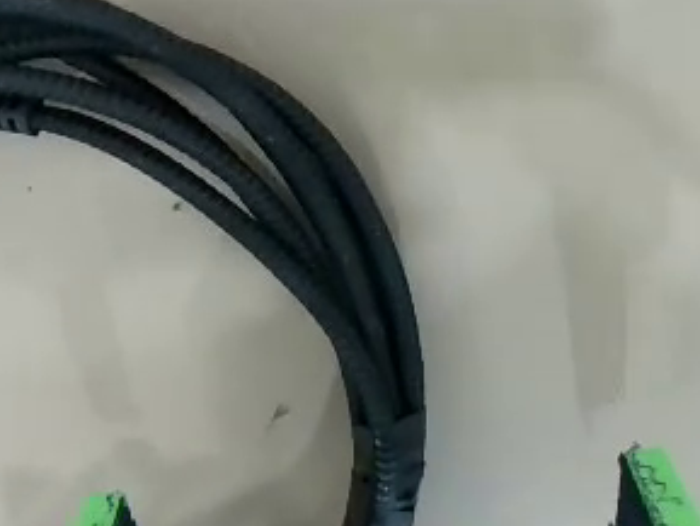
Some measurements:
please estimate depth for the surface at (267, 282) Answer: about 0.155 m
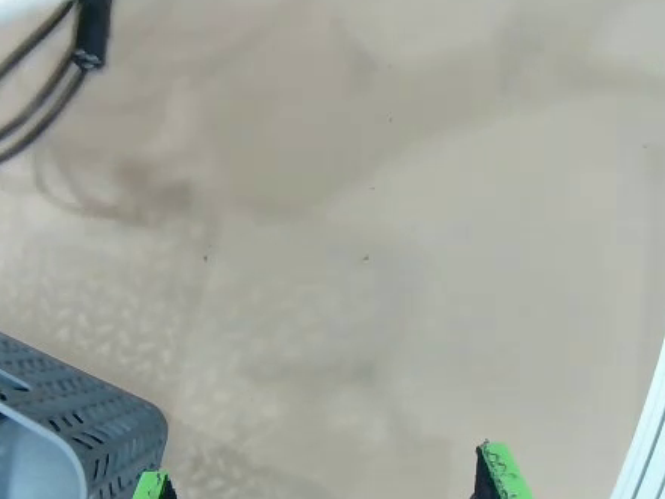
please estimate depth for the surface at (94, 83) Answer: about 0.361 m
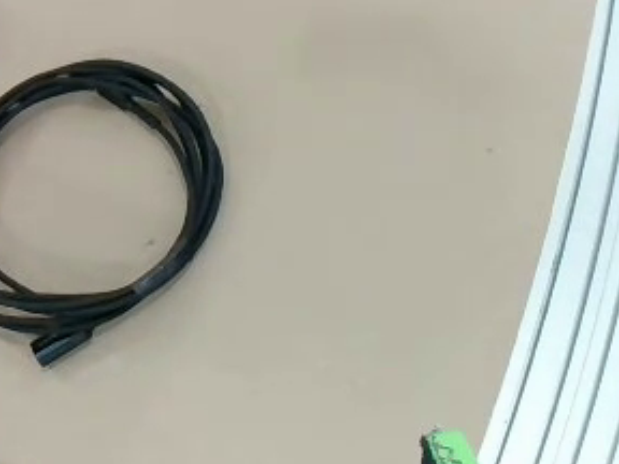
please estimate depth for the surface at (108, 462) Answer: about 0.380 m
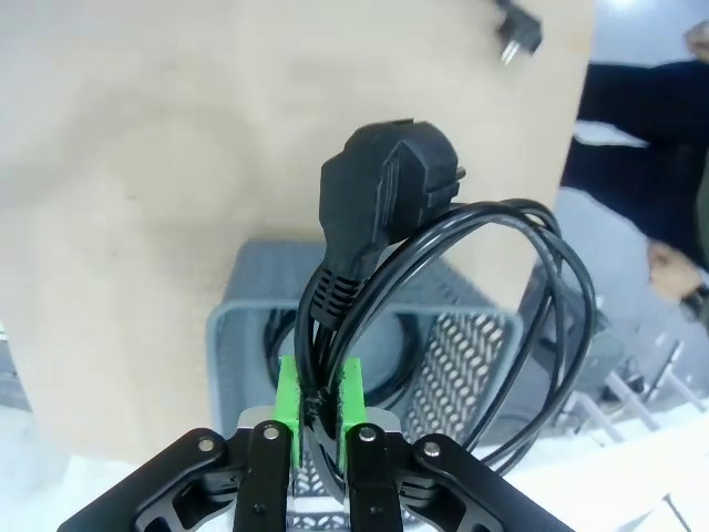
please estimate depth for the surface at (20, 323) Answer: about 0.330 m
